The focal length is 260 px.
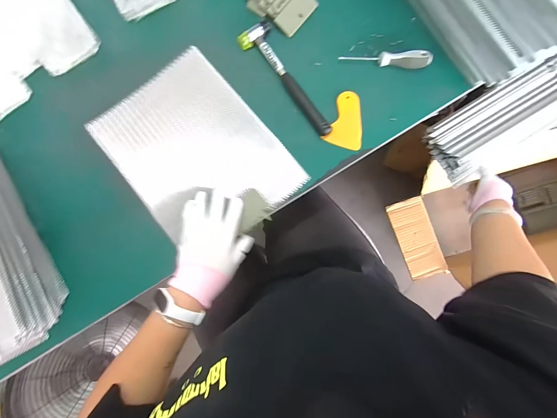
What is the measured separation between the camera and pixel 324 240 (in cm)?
55.4

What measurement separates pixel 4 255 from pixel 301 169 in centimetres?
47.1

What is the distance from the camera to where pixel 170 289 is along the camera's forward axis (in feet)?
1.218

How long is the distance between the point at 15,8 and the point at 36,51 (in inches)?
3.20

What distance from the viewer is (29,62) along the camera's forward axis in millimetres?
472

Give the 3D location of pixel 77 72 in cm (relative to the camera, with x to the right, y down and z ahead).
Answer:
(-38.9, -26.5, 49.8)

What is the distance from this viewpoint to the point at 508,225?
45.0 centimetres

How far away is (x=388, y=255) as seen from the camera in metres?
1.203

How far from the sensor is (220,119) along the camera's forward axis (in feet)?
1.571

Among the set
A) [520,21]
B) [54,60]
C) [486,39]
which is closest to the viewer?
[520,21]

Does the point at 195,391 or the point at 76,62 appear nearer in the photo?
the point at 195,391

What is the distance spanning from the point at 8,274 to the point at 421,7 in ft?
2.614

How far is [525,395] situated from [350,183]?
1074 millimetres

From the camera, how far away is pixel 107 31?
49.4cm

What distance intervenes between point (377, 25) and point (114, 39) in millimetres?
505

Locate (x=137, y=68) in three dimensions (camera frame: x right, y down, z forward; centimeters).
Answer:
(-28.2, -28.1, 51.3)

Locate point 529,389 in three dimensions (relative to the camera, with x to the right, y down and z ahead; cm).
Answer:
(17.5, 12.6, 17.9)

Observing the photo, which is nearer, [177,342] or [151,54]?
[177,342]

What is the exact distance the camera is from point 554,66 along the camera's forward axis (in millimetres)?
606

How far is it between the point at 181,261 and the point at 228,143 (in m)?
0.227

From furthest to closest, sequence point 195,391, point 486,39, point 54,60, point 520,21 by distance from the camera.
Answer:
point 54,60 > point 486,39 > point 520,21 > point 195,391

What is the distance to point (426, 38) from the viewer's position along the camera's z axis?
468 mm

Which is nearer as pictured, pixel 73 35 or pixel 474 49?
pixel 474 49
